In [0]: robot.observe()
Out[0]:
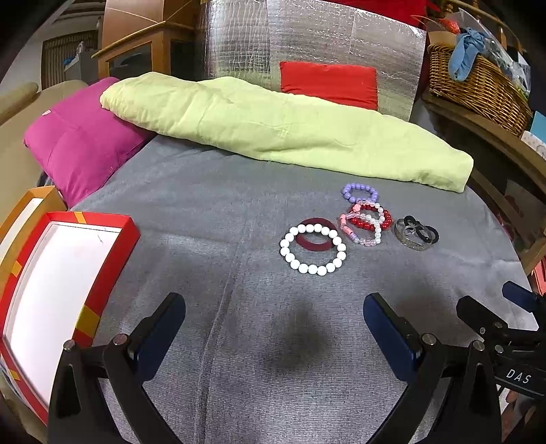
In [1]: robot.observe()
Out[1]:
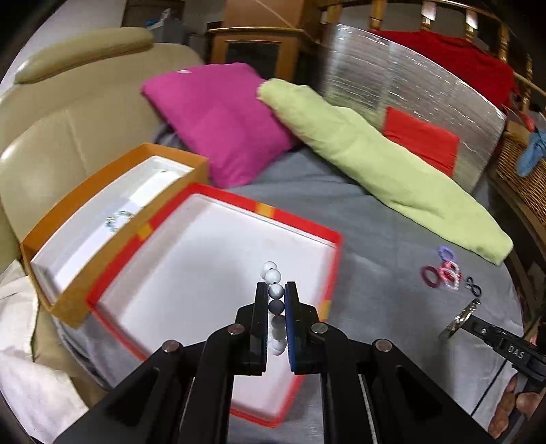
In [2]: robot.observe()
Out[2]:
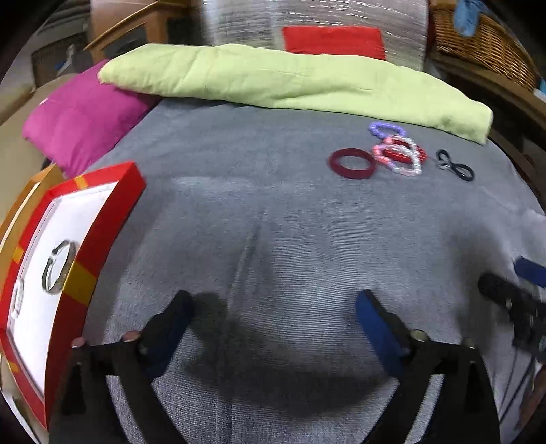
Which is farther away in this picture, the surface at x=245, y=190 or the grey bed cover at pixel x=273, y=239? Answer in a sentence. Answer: Between the surface at x=245, y=190 and the grey bed cover at pixel x=273, y=239, the object deeper in the scene is the surface at x=245, y=190.
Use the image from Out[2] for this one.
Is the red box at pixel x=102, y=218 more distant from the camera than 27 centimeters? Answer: no
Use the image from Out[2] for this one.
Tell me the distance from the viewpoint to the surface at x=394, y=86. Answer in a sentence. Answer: Measured from the camera, the surface at x=394, y=86 is 28.4 centimeters away.
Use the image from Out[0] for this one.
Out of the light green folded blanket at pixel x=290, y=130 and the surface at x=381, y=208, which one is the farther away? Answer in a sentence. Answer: For the light green folded blanket at pixel x=290, y=130 versus the surface at x=381, y=208, the deeper object is the light green folded blanket at pixel x=290, y=130.
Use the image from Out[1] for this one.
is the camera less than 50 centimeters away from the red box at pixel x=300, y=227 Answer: yes
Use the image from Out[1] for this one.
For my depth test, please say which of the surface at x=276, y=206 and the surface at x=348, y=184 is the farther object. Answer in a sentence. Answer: Of the surface at x=276, y=206 and the surface at x=348, y=184, the more remote from the camera is the surface at x=348, y=184.
